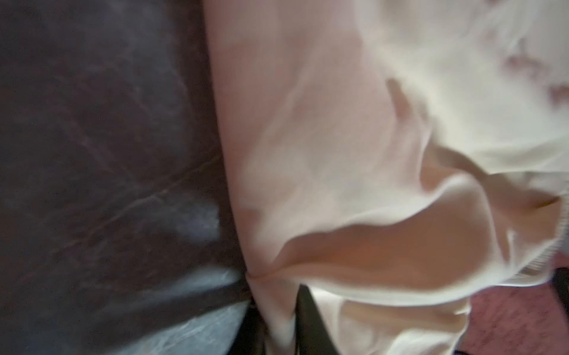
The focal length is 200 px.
The depth of the spot at [188, 216] is 65 mm.
By my estimate, the spot at [295, 311] is 76 mm from the camera.
In camera coordinates, the spot at [159, 153] has a depth of 54 mm.
The camera's distance to the spot at [168, 309] comes out to 73 mm.
